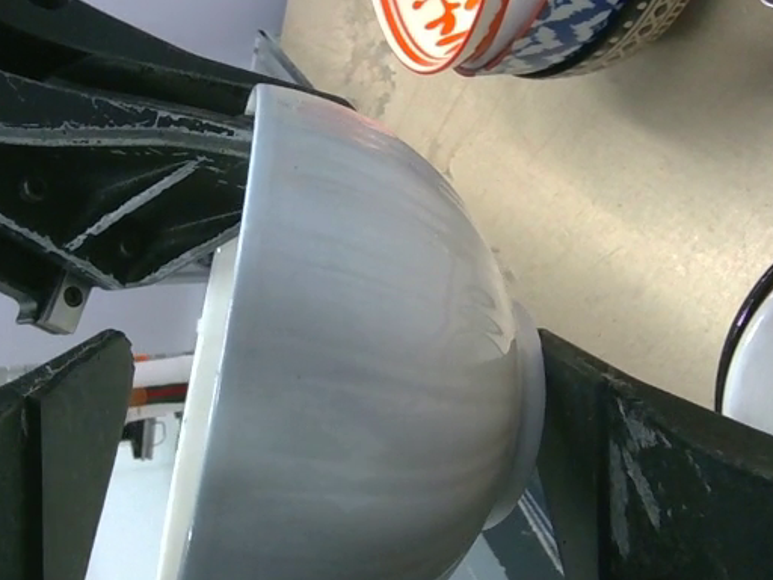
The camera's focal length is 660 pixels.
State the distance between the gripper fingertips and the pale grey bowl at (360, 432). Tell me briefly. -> About 5.9cm straight-line.
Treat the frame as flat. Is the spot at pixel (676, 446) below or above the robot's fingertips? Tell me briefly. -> The spot at pixel (676, 446) appears below the robot's fingertips in the frame.
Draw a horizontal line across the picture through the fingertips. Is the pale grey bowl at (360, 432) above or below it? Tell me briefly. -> The pale grey bowl at (360, 432) appears below the fingertips in the picture.
